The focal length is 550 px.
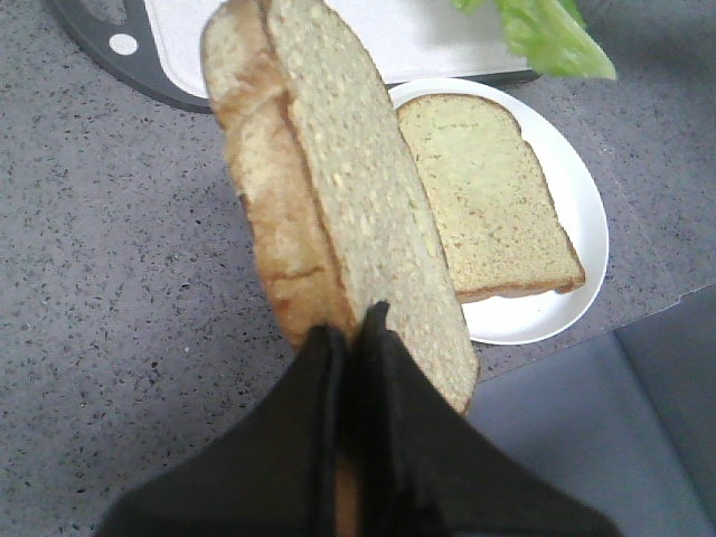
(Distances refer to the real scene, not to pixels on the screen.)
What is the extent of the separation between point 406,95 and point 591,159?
159mm

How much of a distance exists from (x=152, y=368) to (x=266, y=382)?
0.055 metres

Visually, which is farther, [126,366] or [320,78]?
[126,366]

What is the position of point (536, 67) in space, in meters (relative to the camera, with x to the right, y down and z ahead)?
(0.117, -0.116, 0.365)

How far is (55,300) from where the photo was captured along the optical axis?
263 mm

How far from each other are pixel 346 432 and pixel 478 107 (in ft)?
0.934

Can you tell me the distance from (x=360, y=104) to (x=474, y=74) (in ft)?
0.864

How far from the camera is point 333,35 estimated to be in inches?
6.26

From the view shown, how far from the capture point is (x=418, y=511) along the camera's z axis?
0.200ft

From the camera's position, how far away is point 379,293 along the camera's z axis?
5.51 inches

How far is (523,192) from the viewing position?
34.5 cm

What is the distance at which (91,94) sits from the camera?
1.021ft

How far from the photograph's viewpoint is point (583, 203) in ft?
1.225

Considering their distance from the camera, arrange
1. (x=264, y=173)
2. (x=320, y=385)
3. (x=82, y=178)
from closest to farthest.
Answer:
(x=320, y=385) → (x=264, y=173) → (x=82, y=178)

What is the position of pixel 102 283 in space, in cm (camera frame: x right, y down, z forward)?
(-12.7, 2.0, 27.3)

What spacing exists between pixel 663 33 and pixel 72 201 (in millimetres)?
514

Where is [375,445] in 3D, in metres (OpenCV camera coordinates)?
(0.003, 0.034, 0.092)

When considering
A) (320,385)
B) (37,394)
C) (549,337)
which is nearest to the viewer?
(320,385)

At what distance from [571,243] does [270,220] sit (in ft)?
0.904

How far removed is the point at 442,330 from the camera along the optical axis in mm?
188

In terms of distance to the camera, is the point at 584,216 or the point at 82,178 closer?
the point at 82,178

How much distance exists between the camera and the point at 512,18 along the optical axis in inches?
14.02
